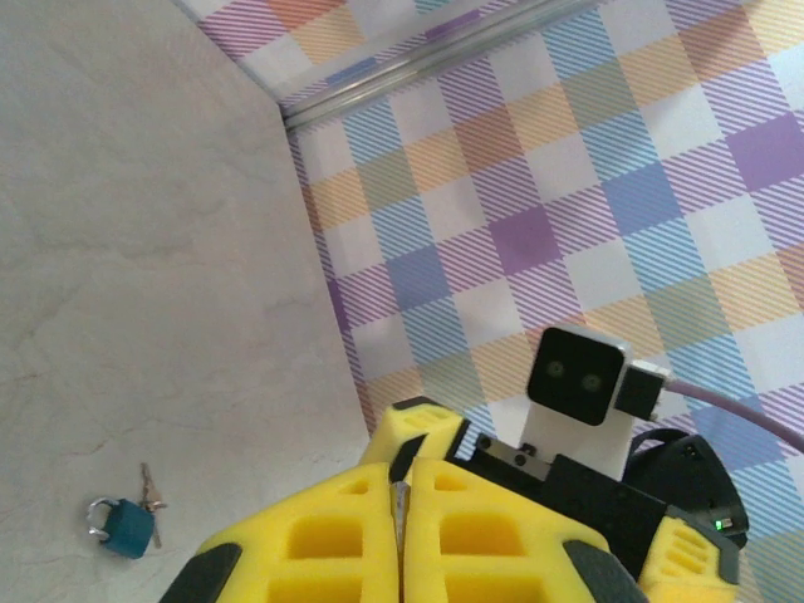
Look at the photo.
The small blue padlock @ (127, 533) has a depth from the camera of 0.266 m.
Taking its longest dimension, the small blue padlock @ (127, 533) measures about 0.037 m.
